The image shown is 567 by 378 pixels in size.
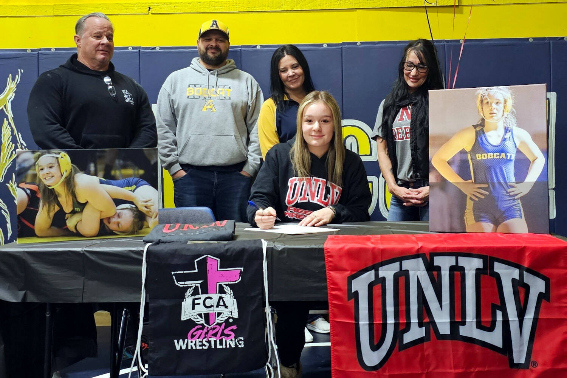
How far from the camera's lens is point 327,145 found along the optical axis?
2.13m

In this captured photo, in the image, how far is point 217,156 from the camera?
2.91 metres

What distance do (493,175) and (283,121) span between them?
4.50ft

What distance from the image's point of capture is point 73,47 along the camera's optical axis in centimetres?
344

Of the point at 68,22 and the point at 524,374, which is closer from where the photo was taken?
the point at 524,374

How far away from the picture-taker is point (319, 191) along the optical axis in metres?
2.09

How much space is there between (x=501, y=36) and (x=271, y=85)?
1.64m

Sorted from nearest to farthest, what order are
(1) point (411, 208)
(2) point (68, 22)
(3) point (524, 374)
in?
(3) point (524, 374) → (1) point (411, 208) → (2) point (68, 22)

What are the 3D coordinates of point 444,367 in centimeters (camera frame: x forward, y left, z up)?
(144, -47, -52)

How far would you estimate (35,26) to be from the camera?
347cm

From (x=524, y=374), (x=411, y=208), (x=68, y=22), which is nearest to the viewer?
(x=524, y=374)

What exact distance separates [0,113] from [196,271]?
8.77ft

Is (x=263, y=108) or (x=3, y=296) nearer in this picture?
(x=3, y=296)

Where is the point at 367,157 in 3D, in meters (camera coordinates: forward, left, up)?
(3.38, -0.57, 0.22)

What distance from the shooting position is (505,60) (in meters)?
3.27

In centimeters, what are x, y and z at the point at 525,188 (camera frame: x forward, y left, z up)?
(162, -78, 0)

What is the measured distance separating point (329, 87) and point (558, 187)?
1.65 m

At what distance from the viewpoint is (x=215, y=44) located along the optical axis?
9.75 ft

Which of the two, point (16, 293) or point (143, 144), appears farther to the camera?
point (143, 144)

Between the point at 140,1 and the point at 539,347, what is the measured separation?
3.19 m

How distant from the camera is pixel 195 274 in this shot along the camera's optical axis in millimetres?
1457

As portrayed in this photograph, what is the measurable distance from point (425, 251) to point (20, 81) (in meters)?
3.06

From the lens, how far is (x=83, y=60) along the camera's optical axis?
8.46 ft
